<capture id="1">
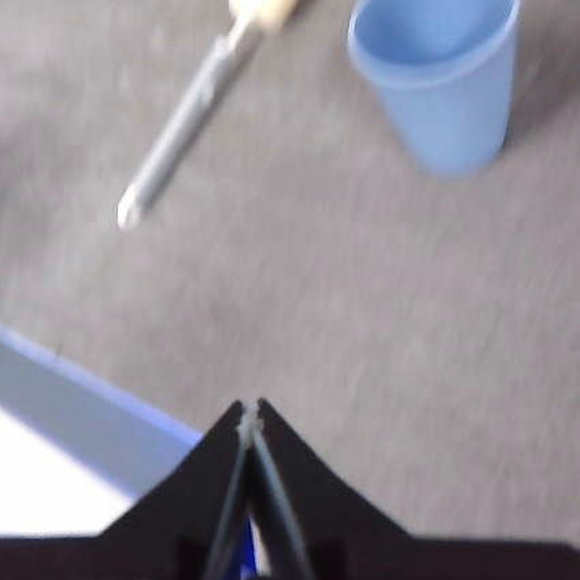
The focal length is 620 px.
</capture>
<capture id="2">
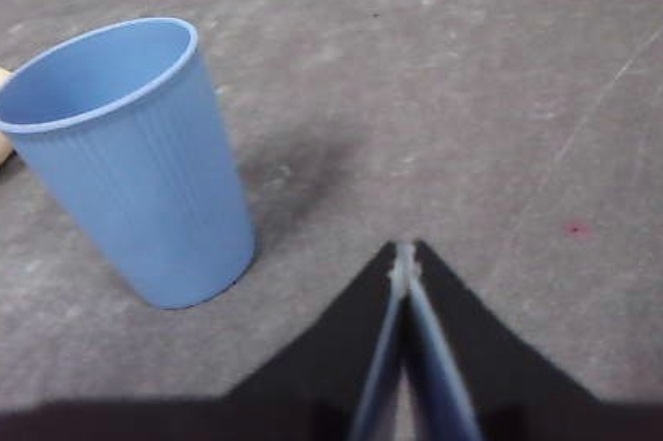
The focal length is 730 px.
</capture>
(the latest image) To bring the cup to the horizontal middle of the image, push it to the right.
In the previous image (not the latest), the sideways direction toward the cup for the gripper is right.
